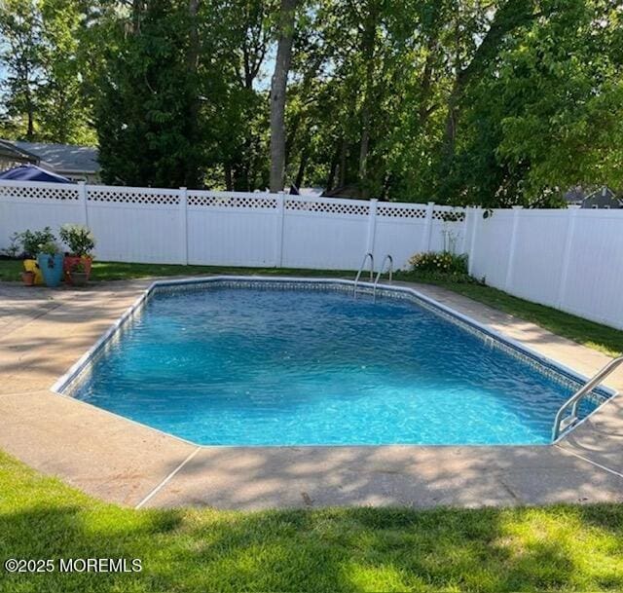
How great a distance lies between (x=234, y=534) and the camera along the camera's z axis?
2.32 meters

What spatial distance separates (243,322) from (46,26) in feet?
92.1

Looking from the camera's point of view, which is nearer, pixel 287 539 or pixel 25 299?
pixel 287 539

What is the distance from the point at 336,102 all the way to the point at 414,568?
20978 mm

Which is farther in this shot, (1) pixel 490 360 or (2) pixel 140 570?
(1) pixel 490 360

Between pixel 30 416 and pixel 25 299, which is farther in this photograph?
pixel 25 299

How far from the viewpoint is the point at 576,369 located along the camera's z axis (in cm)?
564

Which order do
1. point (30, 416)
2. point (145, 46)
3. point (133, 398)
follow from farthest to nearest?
point (145, 46) → point (133, 398) → point (30, 416)

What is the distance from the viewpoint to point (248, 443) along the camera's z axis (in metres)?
4.35

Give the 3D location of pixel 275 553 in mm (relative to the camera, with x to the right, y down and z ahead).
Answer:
(-154, 1111, 2170)

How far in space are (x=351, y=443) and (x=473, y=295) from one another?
6899 millimetres

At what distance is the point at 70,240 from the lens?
940cm

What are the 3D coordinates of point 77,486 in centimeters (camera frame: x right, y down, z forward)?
(-130, 105, 279)

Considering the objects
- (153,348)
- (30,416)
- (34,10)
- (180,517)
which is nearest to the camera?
(180,517)

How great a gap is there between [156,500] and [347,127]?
19.3 m

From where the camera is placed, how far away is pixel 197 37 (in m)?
16.1

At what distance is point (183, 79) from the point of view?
1562 cm

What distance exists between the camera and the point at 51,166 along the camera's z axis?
22.4 m

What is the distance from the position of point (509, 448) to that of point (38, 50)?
109 ft

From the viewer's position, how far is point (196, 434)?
4473 mm

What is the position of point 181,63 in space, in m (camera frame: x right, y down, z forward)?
(-4.13, -7.40, 15.95)

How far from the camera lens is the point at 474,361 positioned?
6.98 meters

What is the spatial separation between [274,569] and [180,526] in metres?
0.57
